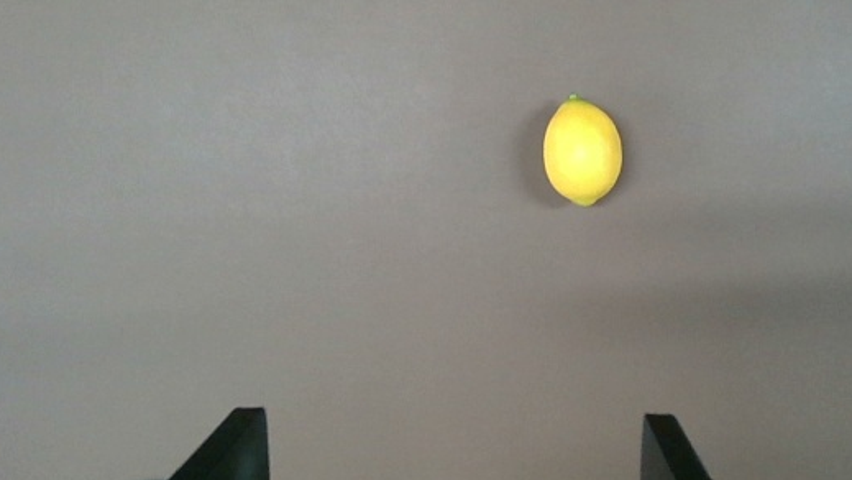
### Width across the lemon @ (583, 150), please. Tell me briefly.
That'd be about 7.0 centimetres.

